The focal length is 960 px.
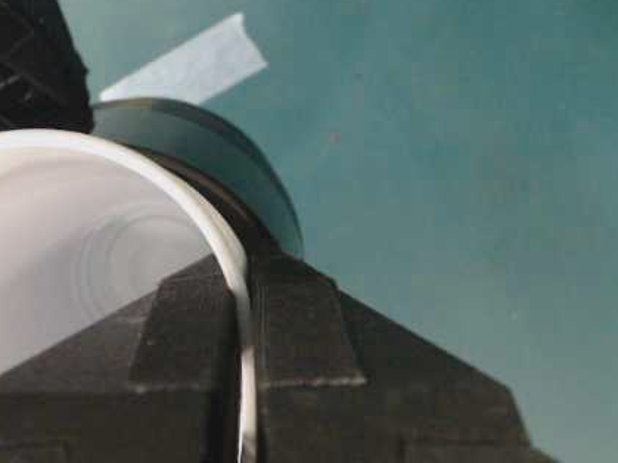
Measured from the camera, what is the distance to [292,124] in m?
0.260

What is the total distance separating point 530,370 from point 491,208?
4.7 centimetres

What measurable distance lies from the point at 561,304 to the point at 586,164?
39mm

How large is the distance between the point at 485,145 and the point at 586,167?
0.027 meters

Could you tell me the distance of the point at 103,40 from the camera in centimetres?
26.0

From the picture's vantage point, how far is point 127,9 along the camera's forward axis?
0.845ft

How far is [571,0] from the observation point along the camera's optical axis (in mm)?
250

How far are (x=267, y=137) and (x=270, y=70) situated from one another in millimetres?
18

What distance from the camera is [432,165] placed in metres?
0.259

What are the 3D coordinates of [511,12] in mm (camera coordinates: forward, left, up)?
(251, -52, 57)

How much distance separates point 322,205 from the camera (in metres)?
0.264

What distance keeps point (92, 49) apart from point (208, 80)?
3.4cm

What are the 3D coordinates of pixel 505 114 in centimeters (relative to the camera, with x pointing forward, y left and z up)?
(25.6, -5.2, 3.1)

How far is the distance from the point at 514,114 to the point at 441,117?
1.9 cm

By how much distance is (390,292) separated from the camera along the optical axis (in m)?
0.267

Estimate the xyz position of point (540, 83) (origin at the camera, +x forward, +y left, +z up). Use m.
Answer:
(0.254, -0.060, 0.039)

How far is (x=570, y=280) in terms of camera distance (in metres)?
0.262

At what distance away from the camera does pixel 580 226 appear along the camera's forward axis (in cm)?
26.0
